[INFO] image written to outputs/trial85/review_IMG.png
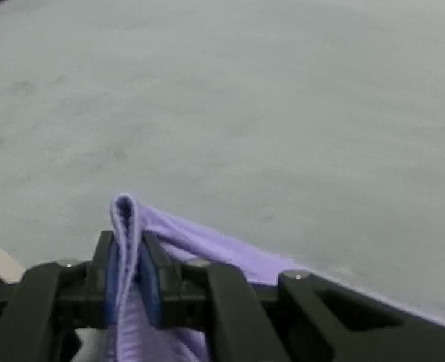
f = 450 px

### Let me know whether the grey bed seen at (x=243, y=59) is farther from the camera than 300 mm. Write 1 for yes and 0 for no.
1

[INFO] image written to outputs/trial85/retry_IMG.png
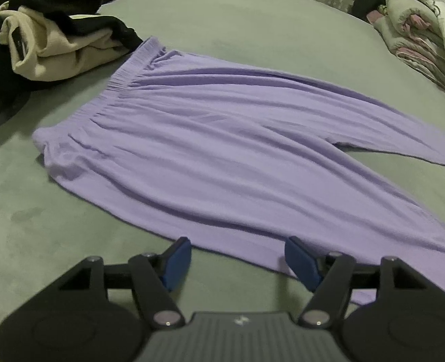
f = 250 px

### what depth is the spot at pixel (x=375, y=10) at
1267 mm

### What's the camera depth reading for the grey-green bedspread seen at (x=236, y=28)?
453 mm

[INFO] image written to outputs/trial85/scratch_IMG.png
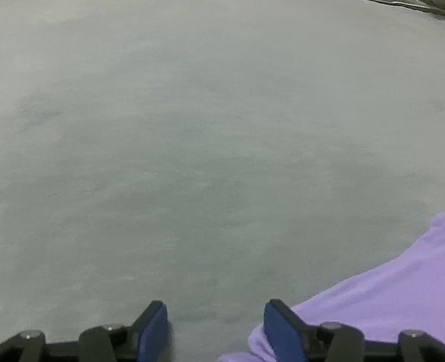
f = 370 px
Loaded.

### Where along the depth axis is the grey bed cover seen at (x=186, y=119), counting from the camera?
305 mm

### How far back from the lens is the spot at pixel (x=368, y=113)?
327 mm

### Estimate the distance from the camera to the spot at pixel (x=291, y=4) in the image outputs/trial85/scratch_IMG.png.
673 mm

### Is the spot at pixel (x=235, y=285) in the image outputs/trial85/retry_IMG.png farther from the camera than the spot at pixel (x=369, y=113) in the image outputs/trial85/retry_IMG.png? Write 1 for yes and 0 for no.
0

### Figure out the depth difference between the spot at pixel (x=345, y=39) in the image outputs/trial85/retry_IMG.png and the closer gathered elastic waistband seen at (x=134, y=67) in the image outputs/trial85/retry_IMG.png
353 mm

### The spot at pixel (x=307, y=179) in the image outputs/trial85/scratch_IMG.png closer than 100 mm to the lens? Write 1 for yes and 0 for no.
0

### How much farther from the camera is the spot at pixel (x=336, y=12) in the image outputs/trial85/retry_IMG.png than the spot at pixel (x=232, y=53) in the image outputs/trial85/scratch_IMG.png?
561 mm

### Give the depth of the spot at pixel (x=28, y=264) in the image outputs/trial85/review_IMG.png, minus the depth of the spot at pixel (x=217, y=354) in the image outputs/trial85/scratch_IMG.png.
37 mm

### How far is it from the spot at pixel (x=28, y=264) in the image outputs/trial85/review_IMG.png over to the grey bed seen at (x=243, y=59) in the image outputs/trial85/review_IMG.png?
237 mm

